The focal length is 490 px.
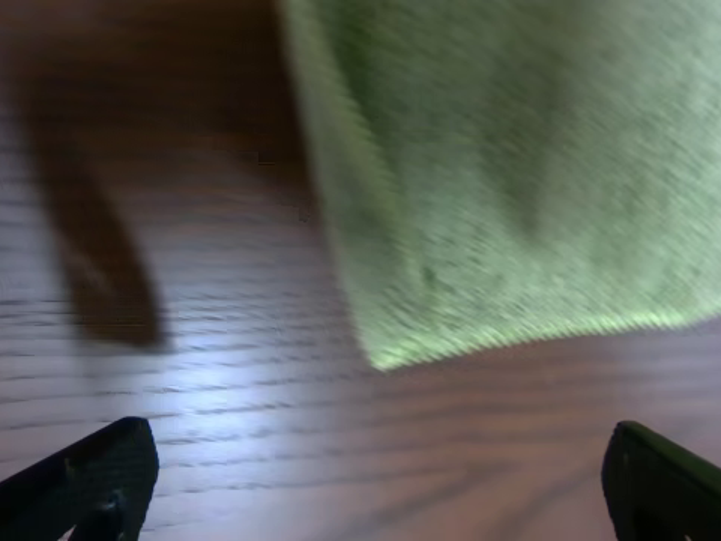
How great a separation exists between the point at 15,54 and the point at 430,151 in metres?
0.08

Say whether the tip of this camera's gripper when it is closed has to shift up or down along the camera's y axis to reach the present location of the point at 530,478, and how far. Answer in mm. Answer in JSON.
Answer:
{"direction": "down", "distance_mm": 38}

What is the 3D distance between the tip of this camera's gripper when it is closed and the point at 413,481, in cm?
6.6

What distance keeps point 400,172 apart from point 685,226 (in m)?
0.09

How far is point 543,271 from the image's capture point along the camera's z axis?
0.14 meters

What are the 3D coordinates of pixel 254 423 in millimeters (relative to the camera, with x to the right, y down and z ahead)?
(-27, 40, 127)

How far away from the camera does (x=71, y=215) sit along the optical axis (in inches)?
3.83

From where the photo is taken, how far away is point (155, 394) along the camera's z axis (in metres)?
0.12

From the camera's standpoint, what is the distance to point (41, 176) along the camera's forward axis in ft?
0.31

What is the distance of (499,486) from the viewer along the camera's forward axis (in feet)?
0.54

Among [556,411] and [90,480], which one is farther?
[556,411]

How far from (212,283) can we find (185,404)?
33mm

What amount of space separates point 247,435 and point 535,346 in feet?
0.28

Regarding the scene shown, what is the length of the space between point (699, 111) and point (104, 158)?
148 millimetres

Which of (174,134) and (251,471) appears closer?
(174,134)

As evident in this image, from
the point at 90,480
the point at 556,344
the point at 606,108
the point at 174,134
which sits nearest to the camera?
the point at 90,480

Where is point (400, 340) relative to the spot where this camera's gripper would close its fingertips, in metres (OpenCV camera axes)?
(0.009, -0.015, 0.035)

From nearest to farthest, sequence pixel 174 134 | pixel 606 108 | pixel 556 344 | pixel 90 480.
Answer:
pixel 90 480 → pixel 174 134 → pixel 606 108 → pixel 556 344

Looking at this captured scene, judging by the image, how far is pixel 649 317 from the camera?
6.00 inches

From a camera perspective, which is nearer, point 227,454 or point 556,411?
point 227,454

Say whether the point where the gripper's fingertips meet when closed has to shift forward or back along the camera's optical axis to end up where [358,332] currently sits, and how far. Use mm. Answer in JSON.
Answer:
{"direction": "forward", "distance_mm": 31}

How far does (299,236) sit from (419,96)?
41mm

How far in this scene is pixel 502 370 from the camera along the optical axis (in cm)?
14.4

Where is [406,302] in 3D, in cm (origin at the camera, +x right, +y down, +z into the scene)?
(1.2, 0.8, 12.6)

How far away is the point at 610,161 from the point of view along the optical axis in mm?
128

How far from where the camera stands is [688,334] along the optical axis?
16.2 cm

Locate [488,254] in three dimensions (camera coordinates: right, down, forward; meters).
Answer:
(0.034, -0.004, 0.128)
